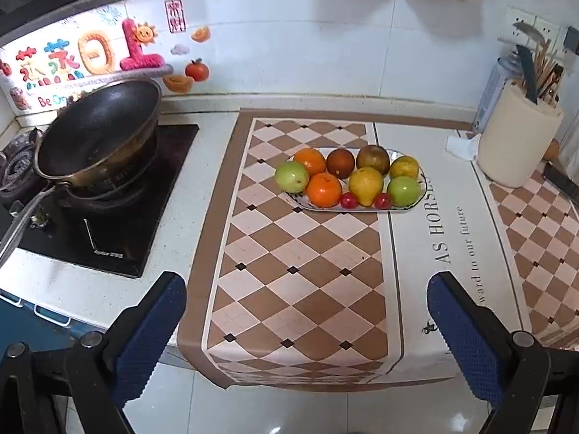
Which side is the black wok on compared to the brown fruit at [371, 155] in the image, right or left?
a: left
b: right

a

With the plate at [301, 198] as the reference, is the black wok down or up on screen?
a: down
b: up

b

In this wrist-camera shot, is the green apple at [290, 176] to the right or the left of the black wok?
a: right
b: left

a

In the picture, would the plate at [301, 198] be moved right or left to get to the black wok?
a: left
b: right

a

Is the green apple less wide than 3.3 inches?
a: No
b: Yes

b

